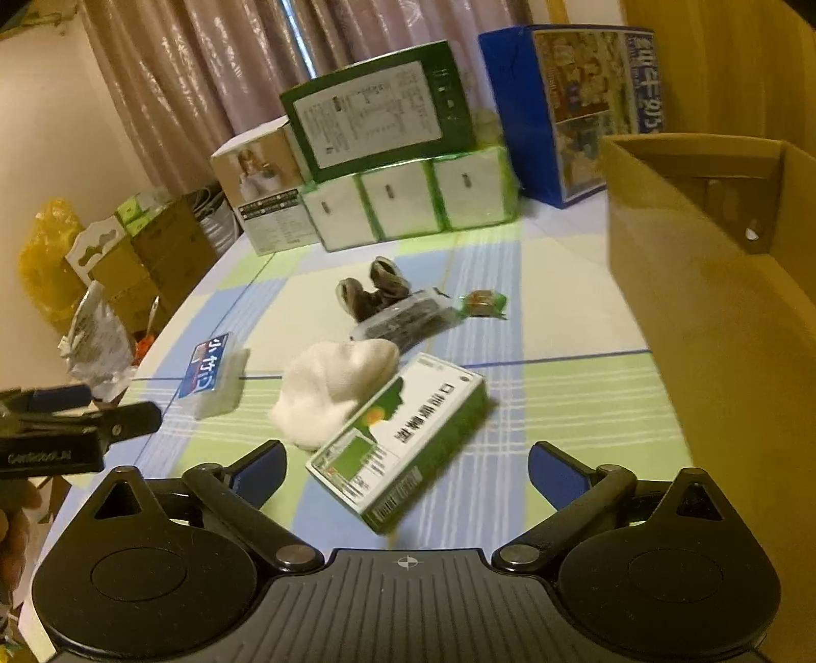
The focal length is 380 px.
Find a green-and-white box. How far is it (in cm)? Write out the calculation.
Location: (402, 434)
Edges: (369, 403), (445, 469)
Size in pixels = √((445 − 369)² + (469 − 403)²) = 101 px
Actual size ≈ 6.4 cm
Depth = focal length × actual size / size in pixels = 380 × 6.4 / 101 = 24.1 cm
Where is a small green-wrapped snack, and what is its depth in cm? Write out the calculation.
Location: (482, 301)
Edges: (460, 303), (506, 304)
Size in pixels = √((506 − 460)² + (304 − 303)²) = 46 px
Actual size ≈ 4.1 cm
Depth = focal length × actual size / size in pixels = 380 × 4.1 / 46 = 33.9 cm
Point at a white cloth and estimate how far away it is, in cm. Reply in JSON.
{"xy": [332, 390], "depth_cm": 25.7}
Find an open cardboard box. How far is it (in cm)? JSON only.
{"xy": [714, 316], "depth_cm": 13.5}
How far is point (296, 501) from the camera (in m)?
0.24
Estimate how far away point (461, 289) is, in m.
0.35
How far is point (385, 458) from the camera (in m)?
0.21
